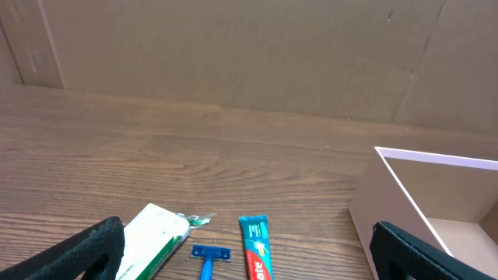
### How far to the left or right of where the gripper is pointing is the blue razor at column 210, row 253?
1. 40 mm left 2. 40 mm right
1. 40 mm left

### Are my finger tips less than 370 mm off from the toothpaste tube at column 253, row 224?
1. No 2. Yes
2. Yes

### Which direction, up or down in its own view, must the hand go to point right at the blue razor at column 210, row 253?
1. down 2. up
1. down

